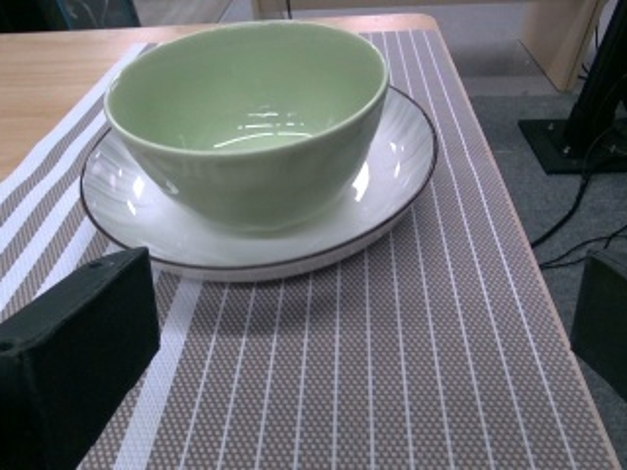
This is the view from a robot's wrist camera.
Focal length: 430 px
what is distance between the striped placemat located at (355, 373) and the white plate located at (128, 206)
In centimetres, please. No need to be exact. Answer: Roughly 14 centimetres.
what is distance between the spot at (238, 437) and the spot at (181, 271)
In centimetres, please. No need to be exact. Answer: Roughly 7 centimetres.
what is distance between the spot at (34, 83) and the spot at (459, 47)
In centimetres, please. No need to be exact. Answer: Roughly 197 centimetres.
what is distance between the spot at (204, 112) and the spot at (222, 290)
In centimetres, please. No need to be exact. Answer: Roughly 10 centimetres.
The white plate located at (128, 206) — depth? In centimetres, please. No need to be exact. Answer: Roughly 22 centimetres.
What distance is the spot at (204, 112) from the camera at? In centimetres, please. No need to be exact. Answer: Roughly 24 centimetres.
